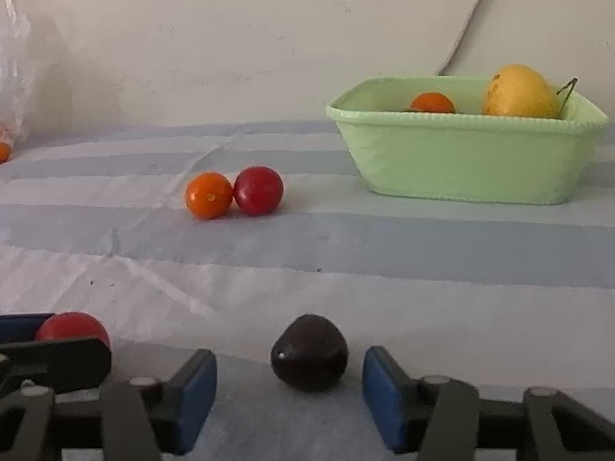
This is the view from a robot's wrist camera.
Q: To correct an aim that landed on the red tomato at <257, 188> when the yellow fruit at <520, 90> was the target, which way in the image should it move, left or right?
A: right
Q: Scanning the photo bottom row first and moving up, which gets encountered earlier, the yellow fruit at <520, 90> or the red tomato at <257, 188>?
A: the red tomato
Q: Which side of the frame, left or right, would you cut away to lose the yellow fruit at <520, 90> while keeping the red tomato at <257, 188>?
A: right
